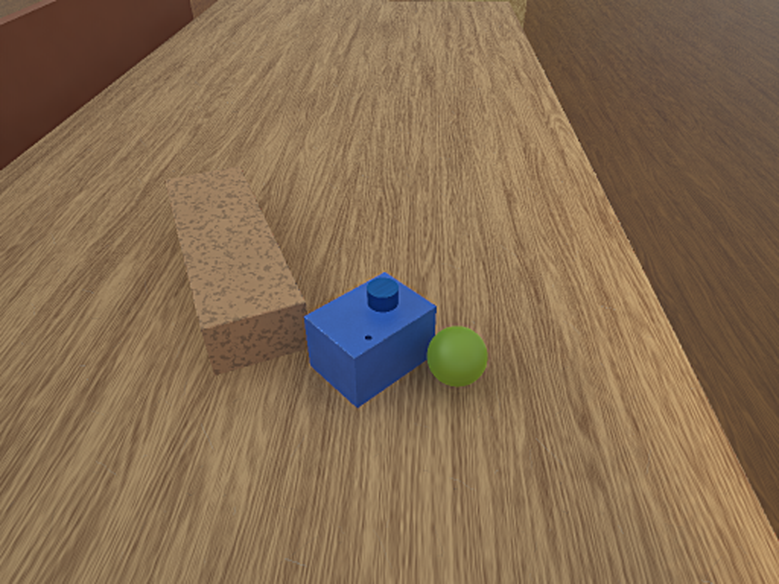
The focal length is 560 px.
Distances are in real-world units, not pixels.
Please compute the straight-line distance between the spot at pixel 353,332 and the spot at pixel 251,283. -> 9 cm
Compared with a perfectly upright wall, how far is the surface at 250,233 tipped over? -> 90 degrees
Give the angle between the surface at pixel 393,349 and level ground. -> 90 degrees
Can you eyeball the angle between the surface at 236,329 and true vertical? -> 1 degree
